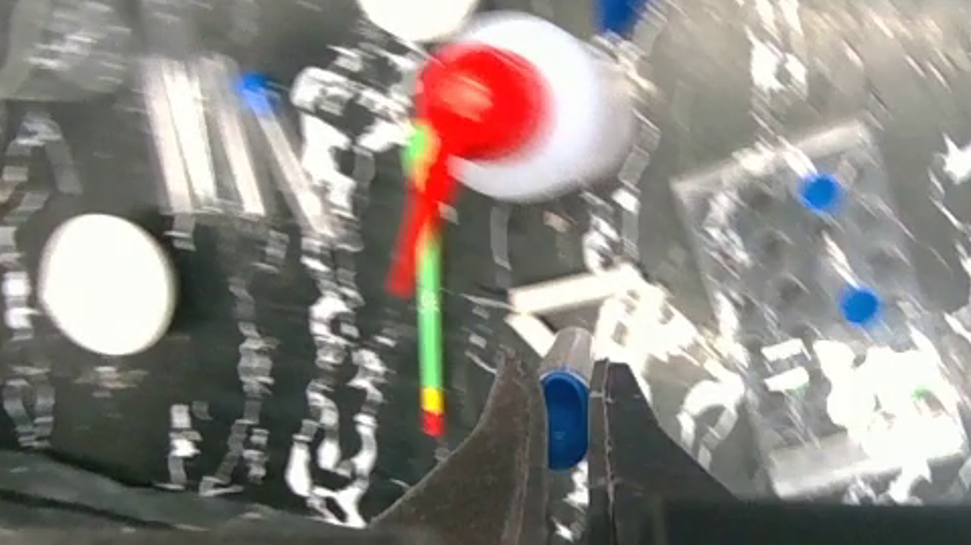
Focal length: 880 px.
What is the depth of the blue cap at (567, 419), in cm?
13.9
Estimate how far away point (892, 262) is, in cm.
36.0
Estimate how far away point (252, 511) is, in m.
0.435
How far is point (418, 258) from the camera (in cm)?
39.3
